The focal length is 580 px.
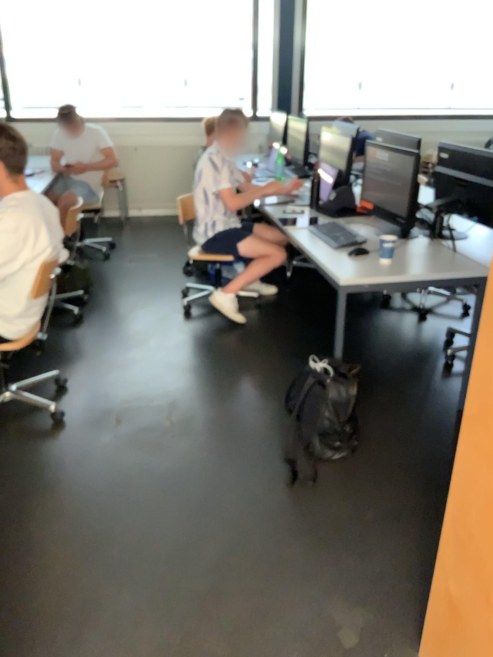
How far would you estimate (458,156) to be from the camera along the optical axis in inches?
122

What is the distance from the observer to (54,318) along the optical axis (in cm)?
348

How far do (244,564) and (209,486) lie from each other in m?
0.44

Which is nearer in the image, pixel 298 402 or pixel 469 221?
pixel 298 402

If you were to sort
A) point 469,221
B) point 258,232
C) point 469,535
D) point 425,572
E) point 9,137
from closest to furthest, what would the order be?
point 469,535 → point 425,572 → point 9,137 → point 469,221 → point 258,232

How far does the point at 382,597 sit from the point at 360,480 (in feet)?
1.89

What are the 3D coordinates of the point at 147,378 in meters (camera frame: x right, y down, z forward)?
(-0.55, 0.27, 3.21)

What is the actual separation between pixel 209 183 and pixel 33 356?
157 centimetres

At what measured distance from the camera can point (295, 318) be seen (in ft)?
13.1

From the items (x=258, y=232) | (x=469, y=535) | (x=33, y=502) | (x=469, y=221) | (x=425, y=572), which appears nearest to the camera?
(x=469, y=535)

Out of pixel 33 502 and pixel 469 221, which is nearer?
pixel 33 502

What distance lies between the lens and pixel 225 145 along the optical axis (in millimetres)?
3890

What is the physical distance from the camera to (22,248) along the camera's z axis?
7.84 feet

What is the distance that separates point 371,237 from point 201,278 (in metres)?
1.37

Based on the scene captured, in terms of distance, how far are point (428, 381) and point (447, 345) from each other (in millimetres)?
497

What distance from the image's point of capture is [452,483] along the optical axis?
145cm

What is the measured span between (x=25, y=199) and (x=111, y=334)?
140cm

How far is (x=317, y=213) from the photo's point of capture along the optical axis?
386 cm

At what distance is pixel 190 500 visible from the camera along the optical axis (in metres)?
2.31

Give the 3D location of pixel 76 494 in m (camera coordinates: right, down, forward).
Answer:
(-0.67, 0.66, 2.32)

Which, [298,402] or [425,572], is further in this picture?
[298,402]

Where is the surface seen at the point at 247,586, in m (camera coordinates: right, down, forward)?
(0.00, 0.84, 1.92)

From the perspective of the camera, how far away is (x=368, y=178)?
3326mm
